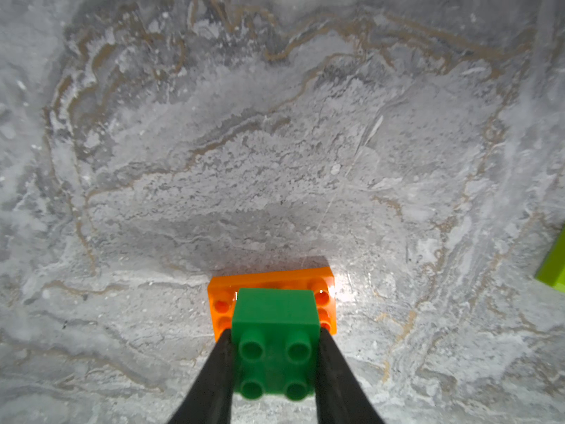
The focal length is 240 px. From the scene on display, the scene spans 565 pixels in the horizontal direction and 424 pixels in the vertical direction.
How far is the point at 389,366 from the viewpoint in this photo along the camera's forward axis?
0.14 metres

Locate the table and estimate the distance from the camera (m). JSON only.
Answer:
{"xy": [279, 147], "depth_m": 0.113}

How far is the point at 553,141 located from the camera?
11.6 cm

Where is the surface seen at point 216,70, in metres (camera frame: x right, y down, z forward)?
(-0.030, -0.060, 0.106)

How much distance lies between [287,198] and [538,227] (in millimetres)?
129

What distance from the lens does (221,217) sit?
12.0cm

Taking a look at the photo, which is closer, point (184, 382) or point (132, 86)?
point (132, 86)

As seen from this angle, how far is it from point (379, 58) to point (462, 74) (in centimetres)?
3.9

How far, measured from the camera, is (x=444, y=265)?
0.421 feet

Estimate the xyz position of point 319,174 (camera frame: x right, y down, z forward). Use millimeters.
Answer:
(18, -18, 117)

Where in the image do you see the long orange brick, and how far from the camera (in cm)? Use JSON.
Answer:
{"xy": [271, 280], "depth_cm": 11.9}

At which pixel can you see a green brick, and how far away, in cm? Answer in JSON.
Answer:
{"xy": [274, 312], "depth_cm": 8.5}

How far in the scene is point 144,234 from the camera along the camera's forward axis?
0.12m

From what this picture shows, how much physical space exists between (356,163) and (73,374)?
0.19 m

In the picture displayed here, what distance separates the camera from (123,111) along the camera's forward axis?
0.356ft

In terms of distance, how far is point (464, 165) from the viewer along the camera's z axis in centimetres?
11.8

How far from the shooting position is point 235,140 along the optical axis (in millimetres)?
112

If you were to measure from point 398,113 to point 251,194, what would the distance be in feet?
0.26

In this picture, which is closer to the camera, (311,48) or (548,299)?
(311,48)

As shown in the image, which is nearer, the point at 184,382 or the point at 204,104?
the point at 204,104
